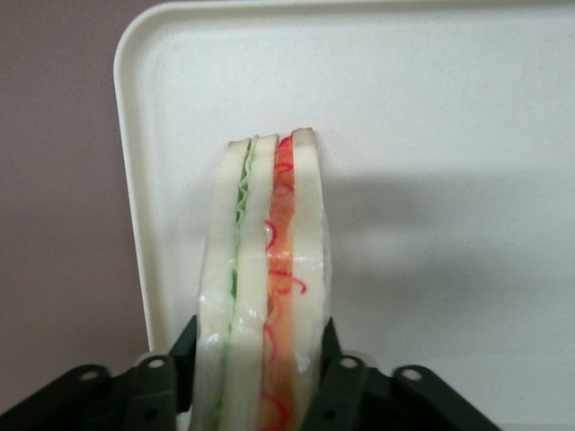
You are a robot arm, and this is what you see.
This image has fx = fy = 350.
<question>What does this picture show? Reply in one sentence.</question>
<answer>It shows a black gripper with its fingers on either side of a plastic-wrapped sandwich over a white tray.</answer>
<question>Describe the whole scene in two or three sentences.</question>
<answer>A wrapped sandwich with white bread and green and red-orange layers sits between two black gripper fingers. Behind it is a white tray with a rounded corner and a raised rim. The tray rests on a plain brownish-grey surface.</answer>
<question>Compared with pixel (482, 63), is the sandwich @ (264, 286) closer to the camera?</question>
<answer>yes</answer>
<question>Is pixel (325, 252) less than 60 mm away from where the picture was taken?</question>
<answer>no</answer>
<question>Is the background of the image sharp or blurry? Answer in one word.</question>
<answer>Blurry</answer>
<question>Compare the depth of pixel (284, 218) and the tray @ (431, 135); which is closer to the camera?</question>
<answer>pixel (284, 218)</answer>
